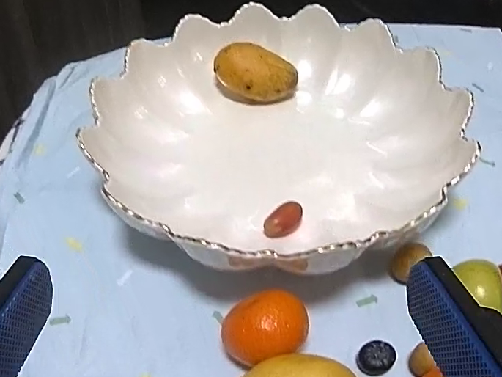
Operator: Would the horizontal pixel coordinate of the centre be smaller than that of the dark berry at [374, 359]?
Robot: Yes.
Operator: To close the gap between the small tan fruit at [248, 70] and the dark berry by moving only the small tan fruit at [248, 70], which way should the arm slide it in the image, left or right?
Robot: Right.
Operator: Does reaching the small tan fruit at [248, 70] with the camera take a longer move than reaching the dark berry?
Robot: Yes.
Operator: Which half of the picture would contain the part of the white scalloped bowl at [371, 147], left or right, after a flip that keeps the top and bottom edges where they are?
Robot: Left.
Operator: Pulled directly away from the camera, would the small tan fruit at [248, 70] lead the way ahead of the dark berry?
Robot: Yes.
